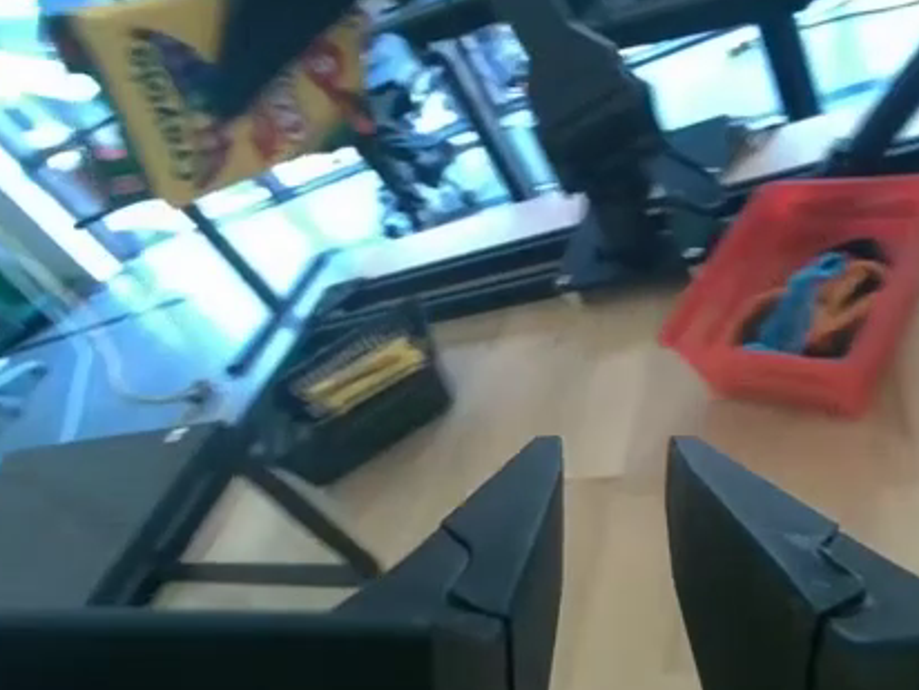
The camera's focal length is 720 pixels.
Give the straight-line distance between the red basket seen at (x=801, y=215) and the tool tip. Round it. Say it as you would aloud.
Forty-one centimetres.
